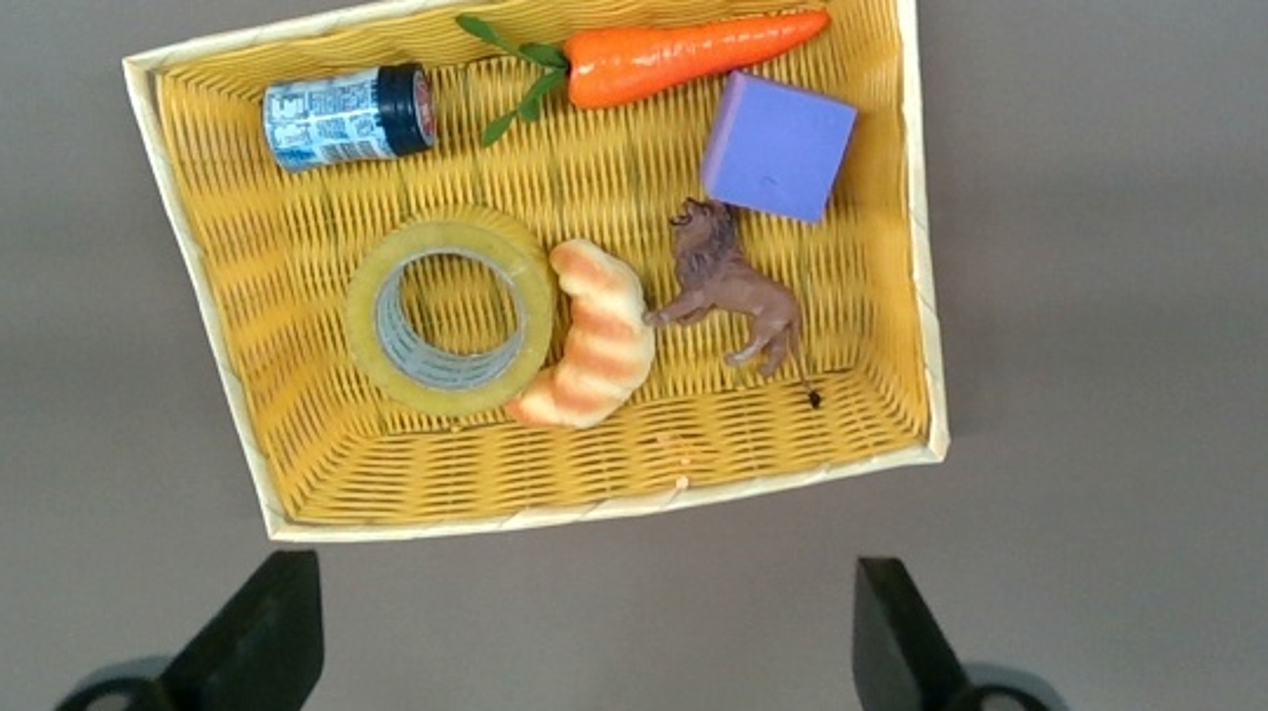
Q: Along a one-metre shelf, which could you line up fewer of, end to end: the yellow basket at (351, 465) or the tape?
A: the yellow basket
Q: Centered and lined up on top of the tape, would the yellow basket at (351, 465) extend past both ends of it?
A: yes
